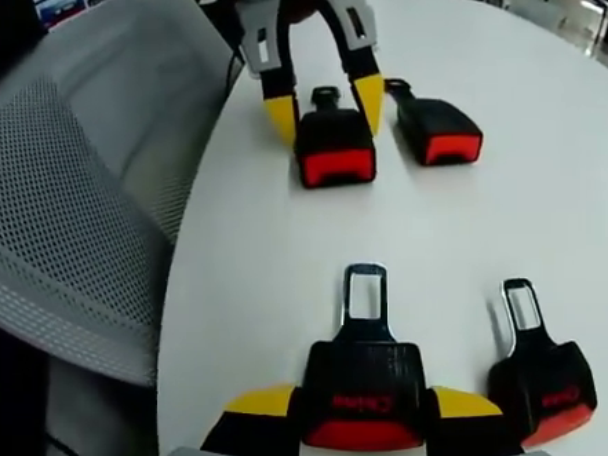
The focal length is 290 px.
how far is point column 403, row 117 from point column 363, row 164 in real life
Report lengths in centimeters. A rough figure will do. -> 7
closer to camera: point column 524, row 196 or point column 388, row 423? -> point column 388, row 423
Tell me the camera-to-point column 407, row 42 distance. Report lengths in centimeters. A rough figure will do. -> 42
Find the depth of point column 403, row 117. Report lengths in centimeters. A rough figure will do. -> 22
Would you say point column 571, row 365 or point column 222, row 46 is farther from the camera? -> point column 222, row 46
